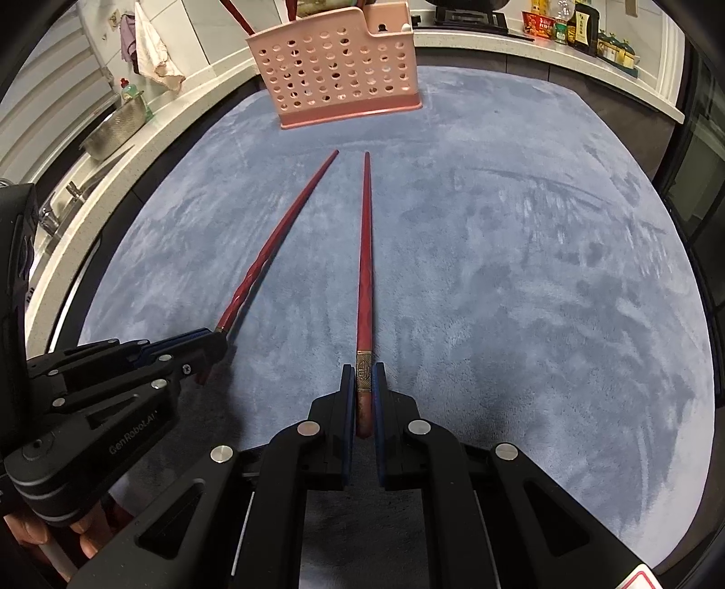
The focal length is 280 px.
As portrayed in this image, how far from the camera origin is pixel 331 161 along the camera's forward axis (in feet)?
0.80

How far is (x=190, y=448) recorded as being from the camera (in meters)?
0.14

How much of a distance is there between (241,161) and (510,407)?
36.3cm

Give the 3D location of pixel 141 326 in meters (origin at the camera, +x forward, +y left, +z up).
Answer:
(0.200, 0.207, -0.020)

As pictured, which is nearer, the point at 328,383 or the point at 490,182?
the point at 328,383

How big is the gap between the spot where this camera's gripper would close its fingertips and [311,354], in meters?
0.04

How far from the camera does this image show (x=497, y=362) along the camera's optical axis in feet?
0.45

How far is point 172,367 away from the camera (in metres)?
0.11

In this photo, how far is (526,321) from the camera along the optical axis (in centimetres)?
14.2

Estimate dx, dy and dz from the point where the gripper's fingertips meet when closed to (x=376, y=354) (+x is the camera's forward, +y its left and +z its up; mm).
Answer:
(23, -5, 9)

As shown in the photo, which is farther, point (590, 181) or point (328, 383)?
point (590, 181)

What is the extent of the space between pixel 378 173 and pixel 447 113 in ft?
0.47

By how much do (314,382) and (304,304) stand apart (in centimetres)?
5.1

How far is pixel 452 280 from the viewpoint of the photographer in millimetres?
164

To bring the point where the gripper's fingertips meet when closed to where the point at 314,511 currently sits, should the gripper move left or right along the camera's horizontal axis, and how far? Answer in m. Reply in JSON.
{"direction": "left", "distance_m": 0.027}

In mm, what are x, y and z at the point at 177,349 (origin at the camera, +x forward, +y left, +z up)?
(123, 98, -24)

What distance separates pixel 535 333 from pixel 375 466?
11.3cm

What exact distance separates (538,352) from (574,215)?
125 mm

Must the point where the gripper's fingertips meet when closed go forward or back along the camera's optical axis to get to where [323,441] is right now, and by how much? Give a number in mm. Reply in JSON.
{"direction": "back", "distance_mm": 57}

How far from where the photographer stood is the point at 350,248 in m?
0.19

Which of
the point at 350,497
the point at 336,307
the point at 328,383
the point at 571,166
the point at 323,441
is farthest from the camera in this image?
the point at 571,166

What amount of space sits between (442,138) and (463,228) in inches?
5.00

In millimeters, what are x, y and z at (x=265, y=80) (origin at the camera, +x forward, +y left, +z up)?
(244, 120, 272)

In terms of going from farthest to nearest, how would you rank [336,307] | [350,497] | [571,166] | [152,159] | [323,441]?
[152,159] > [571,166] > [336,307] > [350,497] > [323,441]

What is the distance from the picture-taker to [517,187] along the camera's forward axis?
191 mm

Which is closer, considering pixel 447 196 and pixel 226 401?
pixel 226 401

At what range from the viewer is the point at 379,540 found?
0.10 metres
